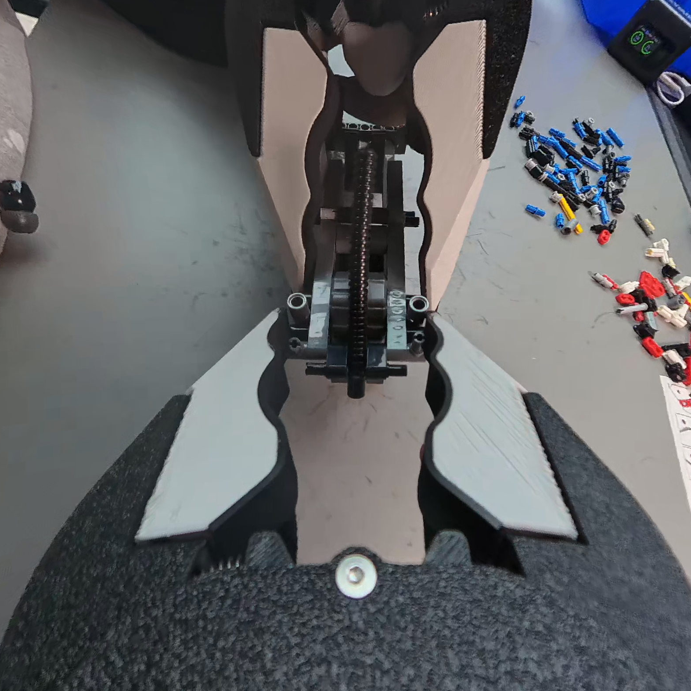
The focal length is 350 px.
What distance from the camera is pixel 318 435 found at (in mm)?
180

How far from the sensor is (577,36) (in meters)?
0.435

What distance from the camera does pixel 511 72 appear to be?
0.118 m

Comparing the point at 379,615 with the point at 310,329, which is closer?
the point at 379,615

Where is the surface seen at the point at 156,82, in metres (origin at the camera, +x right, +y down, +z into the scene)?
(-0.118, -0.165, 0.229)

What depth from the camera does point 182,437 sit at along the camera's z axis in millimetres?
80

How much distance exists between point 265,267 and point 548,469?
0.175 meters

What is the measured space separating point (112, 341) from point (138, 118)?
0.141 metres

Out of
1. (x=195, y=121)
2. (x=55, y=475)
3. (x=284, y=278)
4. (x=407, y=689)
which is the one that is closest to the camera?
(x=407, y=689)

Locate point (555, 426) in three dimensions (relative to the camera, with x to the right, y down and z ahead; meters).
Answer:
(0.049, 0.019, 0.080)

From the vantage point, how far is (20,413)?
151 mm

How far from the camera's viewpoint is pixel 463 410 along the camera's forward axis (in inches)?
3.35

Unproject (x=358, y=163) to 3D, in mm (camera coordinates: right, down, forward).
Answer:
(6, -79, 155)

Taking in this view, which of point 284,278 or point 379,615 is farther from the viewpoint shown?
point 284,278

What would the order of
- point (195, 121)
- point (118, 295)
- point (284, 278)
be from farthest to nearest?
point (195, 121)
point (284, 278)
point (118, 295)

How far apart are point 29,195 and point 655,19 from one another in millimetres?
641

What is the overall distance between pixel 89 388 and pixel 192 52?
22.6 cm

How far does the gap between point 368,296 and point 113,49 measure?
0.786 ft

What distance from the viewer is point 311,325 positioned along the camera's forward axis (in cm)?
14.2

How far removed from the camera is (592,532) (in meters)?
0.059

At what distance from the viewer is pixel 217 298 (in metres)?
0.191

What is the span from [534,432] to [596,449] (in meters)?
0.195

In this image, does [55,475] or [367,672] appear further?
[55,475]
